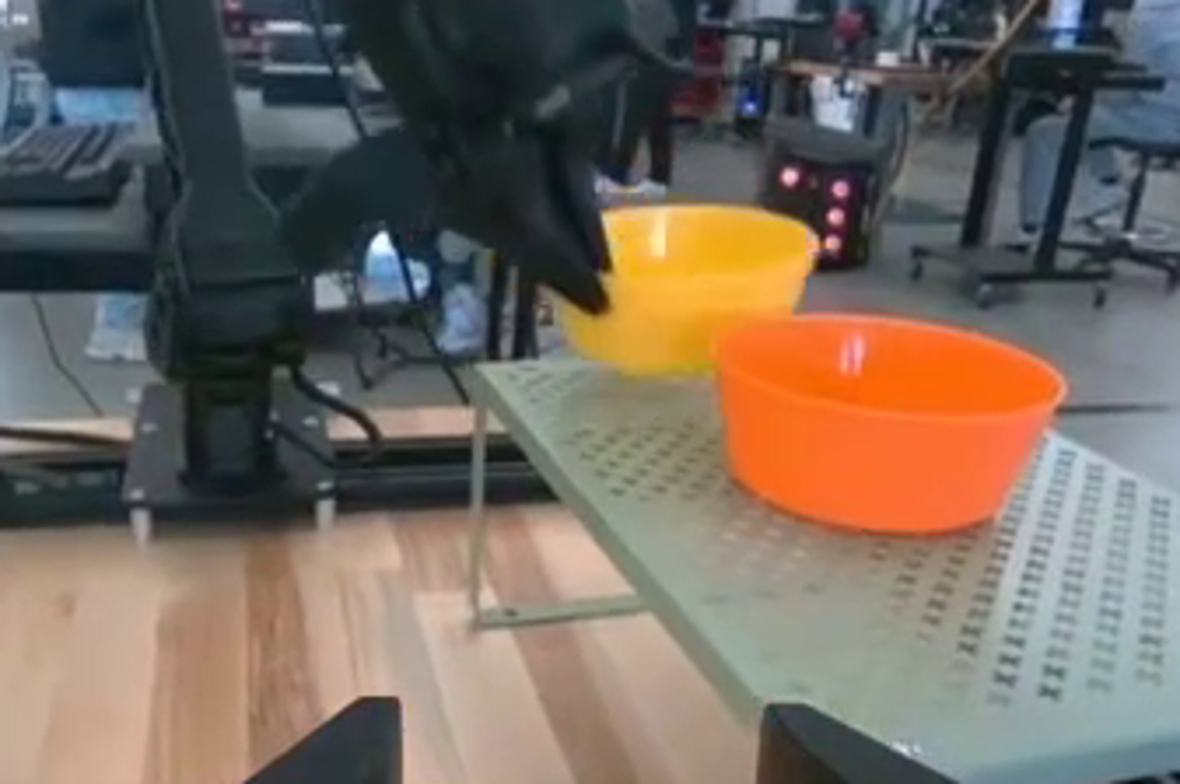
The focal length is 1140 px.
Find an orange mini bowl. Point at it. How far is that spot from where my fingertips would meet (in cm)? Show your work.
Where the fingertips would meet: at (586, 747), depth ≈ 10.9 cm
Orange mini bowl: at (915, 474), depth ≈ 35.3 cm
Ahead = object depth − fingertip depth = 35.3 − 10.9 = 24.4 cm
Right of the fingertips ≈ 12.6 cm
Down from the fingertips ≈ -4.4 cm
Distance = √(ahead² + right² + down²) = √(24.4² + 12.6² + (-4.4)²) = 27.8 cm
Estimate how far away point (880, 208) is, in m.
4.632
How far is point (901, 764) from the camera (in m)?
0.090
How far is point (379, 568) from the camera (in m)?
0.636
